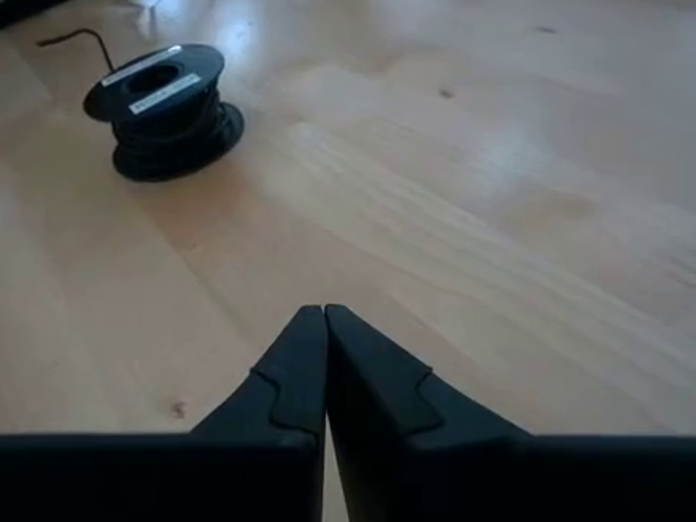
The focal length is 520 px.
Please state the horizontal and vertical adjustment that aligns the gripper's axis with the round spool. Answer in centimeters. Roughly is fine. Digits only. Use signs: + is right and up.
[-6, +3]
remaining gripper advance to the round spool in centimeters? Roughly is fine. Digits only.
14
